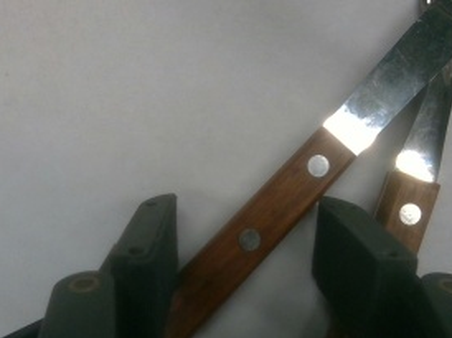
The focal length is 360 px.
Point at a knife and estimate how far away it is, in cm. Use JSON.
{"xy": [451, 27], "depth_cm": 10.4}
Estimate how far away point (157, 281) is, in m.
0.07
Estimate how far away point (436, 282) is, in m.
0.06
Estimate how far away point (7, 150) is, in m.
0.11
